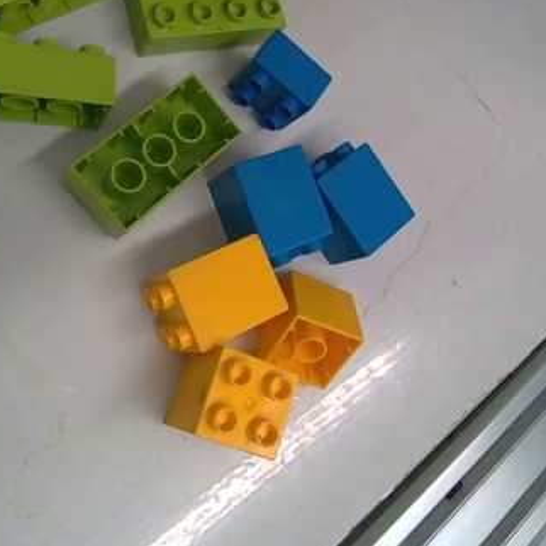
Suppose something hits the small blue brick located at (284, 80) on the side opposite the long green lego located at (133, 172). Does the small blue brick located at (284, 80) move right or left in the image?
left

If the photo is rotated 90 degrees clockwise, which ends up farther left: the small blue brick located at (284, 80) or the long green lego located at (133, 172)?
the long green lego

Suppose a robot must pull the green brick located at (185, 7), not push it, so it ends up further off-centre in the image. Which side of the green brick located at (185, 7) should the gripper hold, left or right?
left

If the small blue brick located at (284, 80) is nudged a bit to the left in the camera view, does the horizontal gap between it and the green brick located at (185, 7) shrink?
yes

Suppose the image is mirrored across its horizontal midline. Is the long green lego located at (133, 172) then right or left of centre?
left

